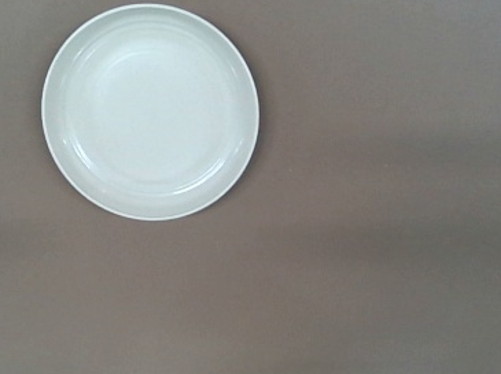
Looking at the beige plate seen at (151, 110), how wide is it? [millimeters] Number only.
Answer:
198
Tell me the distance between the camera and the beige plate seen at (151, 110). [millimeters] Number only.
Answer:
502
